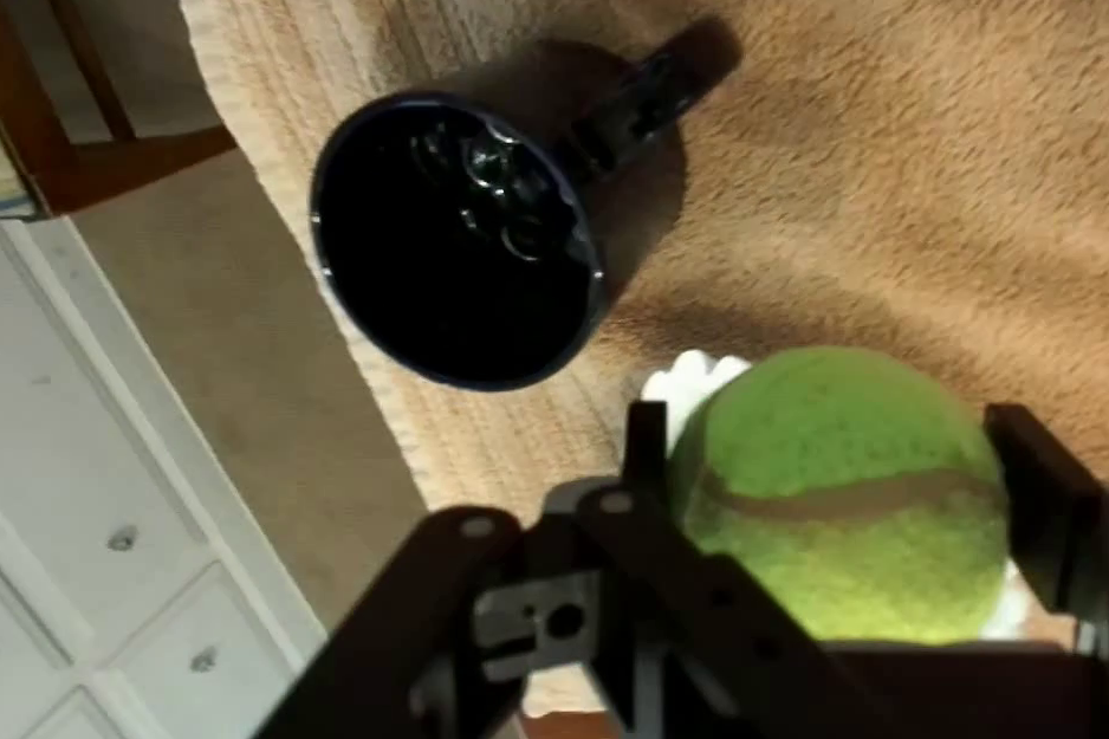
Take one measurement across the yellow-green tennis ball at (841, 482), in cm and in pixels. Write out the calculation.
Actual size ≈ 5.9 cm
Endpoints: (721, 389), (995, 603)
Apparent size = √((995 − 721)² + (603 − 389)²) = 348 px
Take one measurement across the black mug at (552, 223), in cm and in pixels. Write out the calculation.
Actual size ≈ 8.1 cm
Endpoints: (493, 61), (592, 333)
Apparent size = √((592 − 493)² + (333 − 61)²) = 289 px
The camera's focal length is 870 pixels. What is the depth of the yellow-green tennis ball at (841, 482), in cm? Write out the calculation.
Distance = focal length × actual size / apparent size = 870 × 5.9 / 348 = 14.8 cm
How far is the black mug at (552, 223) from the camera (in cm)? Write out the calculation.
Distance = focal length × actual size / apparent size = 870 × 8.1 / 289 = 24.4 cm
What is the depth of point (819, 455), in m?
0.144
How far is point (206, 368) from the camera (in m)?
1.565
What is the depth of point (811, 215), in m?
0.288
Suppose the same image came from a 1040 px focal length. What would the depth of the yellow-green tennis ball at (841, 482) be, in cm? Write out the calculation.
Distance = focal length × actual size / apparent size = 1040 × 5.9 / 348 = 17.6 cm
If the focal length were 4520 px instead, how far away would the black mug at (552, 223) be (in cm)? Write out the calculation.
Distance = focal length × actual size / apparent size = 4520 × 8.1 / 289 = 126.7 cm
